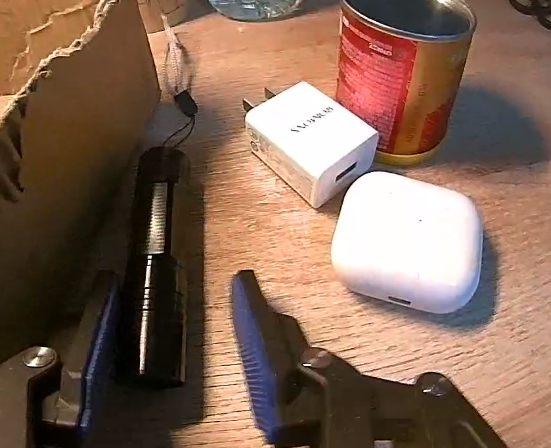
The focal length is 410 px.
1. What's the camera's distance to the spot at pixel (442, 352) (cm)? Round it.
Roughly 12 centimetres from the viewpoint.
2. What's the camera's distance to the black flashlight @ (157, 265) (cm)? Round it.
Roughly 12 centimetres from the viewpoint.
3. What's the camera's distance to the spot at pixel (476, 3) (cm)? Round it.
Roughly 25 centimetres from the viewpoint.
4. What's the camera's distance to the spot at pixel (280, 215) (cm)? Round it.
Roughly 15 centimetres from the viewpoint.
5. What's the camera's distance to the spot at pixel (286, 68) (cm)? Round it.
Roughly 20 centimetres from the viewpoint.
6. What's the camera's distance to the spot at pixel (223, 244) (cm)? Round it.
Roughly 15 centimetres from the viewpoint.
